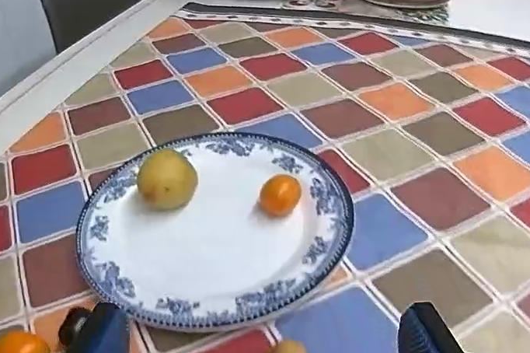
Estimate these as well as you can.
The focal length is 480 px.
**To move the big green-yellow fruit at x=168, y=179 onto the spot where the blue-rimmed white plate at x=215, y=263 is, which way and how far in camera left/right, up/down and forward/back? Round it.**
right by 4 centimeters, then down by 6 centimeters, then back by 2 centimeters

**Given a maximum jaw aperture of 6 centimeters, is the big green-yellow fruit at x=168, y=179 too wide to be grasped between the jaws? Write 1 for yes and 0 for no.**
0

